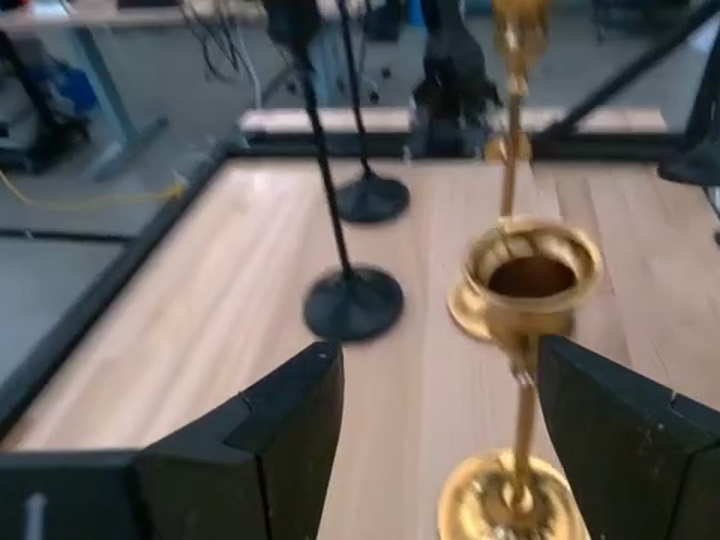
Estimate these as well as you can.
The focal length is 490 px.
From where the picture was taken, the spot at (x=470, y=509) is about 8.6 inches away.
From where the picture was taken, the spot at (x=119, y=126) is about 117.9 inches away.
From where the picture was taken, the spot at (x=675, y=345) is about 17.7 inches away.
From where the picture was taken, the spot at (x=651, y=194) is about 25.2 inches away.
